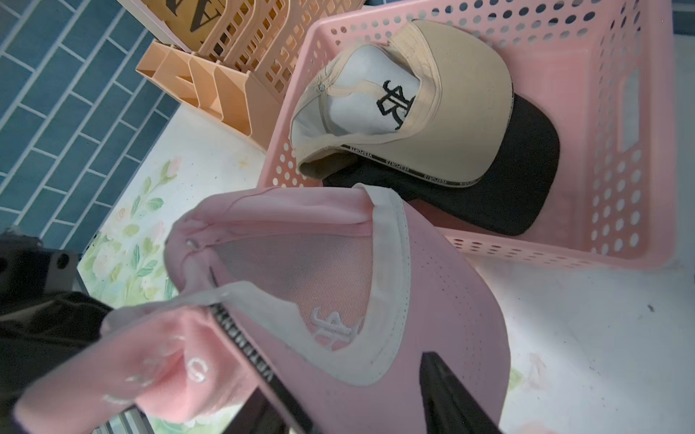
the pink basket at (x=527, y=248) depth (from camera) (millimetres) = 185
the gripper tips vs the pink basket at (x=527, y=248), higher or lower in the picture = lower
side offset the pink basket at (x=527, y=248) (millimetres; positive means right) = +133
